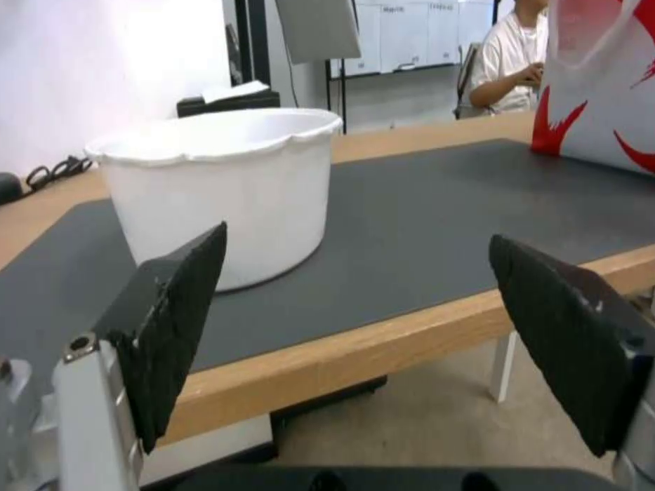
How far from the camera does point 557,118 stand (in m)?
0.551

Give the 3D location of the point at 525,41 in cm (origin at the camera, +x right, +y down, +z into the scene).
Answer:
(117.8, -91.0, 199.9)

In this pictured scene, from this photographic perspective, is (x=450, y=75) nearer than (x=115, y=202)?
No

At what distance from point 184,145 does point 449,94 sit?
3425 millimetres

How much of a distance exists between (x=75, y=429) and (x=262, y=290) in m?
0.245

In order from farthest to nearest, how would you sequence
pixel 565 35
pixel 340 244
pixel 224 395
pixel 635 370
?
pixel 565 35 > pixel 340 244 > pixel 224 395 > pixel 635 370

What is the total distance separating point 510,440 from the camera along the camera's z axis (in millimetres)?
1127

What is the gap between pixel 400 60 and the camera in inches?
115.78

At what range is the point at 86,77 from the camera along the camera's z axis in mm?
717

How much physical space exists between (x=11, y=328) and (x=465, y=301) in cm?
37.5

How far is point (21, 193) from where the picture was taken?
0.590m

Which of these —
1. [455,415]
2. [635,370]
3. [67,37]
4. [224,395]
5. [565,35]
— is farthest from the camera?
[455,415]

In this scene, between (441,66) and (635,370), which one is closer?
(635,370)

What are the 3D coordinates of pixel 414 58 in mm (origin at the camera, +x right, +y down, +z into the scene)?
(766, -1234, 2980)

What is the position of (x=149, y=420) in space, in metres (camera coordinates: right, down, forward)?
(-0.045, 0.033, 0.086)

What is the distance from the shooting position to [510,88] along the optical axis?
6.130 ft

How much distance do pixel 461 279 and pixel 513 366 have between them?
1276mm

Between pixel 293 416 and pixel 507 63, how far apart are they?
1901 mm

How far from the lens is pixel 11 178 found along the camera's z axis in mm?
582

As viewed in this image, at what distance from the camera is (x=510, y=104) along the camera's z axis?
6.334 ft

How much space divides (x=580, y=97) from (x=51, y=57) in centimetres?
97.1

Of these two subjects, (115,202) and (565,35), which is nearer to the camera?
(115,202)

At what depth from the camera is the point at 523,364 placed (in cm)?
136.4
